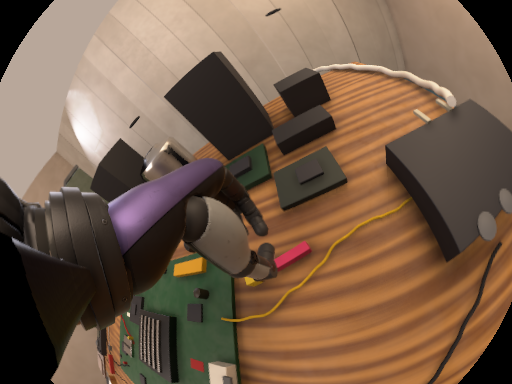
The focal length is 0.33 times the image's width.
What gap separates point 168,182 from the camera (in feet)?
0.37

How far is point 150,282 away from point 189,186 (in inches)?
3.11

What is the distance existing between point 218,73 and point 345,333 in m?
0.68

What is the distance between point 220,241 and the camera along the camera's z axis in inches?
5.14

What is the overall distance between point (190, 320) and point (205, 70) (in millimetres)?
697

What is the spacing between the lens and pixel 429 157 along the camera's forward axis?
0.18 metres

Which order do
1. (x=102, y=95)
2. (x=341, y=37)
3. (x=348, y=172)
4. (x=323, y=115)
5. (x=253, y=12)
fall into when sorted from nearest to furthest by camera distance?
(x=348, y=172) < (x=323, y=115) < (x=253, y=12) < (x=341, y=37) < (x=102, y=95)

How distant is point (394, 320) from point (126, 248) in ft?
1.09

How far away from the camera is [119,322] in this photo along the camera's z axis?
525mm

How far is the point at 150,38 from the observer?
2.973 feet

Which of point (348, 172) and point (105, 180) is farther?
point (105, 180)

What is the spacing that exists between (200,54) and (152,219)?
1.78m

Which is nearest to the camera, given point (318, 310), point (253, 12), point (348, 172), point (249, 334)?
point (318, 310)

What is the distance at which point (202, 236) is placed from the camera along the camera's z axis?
0.403ft

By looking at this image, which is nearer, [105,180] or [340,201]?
[340,201]

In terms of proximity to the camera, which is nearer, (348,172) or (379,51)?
(348,172)

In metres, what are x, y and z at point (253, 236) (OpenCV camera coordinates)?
(-0.006, 0.107, 0.392)

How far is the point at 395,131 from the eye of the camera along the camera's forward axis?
30.1 cm

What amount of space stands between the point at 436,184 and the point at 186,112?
67.0 cm

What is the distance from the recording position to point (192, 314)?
326 millimetres

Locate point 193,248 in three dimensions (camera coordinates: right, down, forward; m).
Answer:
(-0.053, 0.048, 0.130)

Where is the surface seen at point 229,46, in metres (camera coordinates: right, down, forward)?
(-0.249, -1.366, 1.146)

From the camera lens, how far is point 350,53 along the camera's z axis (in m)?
1.16
